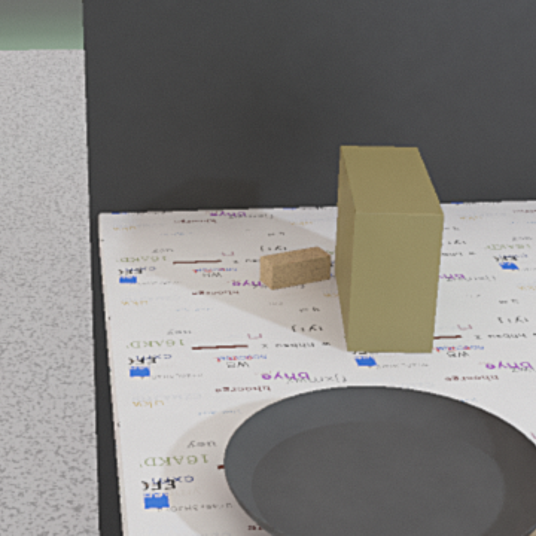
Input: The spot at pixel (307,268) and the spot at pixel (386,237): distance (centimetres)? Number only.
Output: 17
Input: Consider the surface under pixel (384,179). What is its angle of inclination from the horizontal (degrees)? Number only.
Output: 0
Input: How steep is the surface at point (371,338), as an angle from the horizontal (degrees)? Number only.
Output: 90
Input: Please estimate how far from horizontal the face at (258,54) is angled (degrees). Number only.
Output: 90
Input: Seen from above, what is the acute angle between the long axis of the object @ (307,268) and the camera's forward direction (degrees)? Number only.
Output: 62
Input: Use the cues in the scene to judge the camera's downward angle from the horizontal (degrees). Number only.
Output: 23
